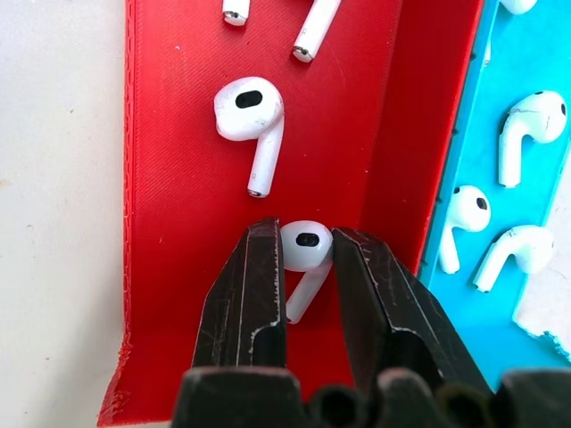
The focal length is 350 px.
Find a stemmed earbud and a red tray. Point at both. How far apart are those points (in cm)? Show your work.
Stemmed earbud: pixel (306, 240), depth ≈ 9.3 cm
Red tray: pixel (358, 167), depth ≈ 10.7 cm
Offset in the image plane ≈ 2.7 cm
Depth offset = 10.7 - 9.3 = 1.4 cm
Total distance = √(offset in the image plane² + depth offset²) = √(2.7² + 1.4²) = 3.0 cm
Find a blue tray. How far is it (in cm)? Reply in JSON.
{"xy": [530, 62], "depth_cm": 11.2}
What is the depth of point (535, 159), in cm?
12.2
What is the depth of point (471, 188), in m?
0.110
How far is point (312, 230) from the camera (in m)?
0.093
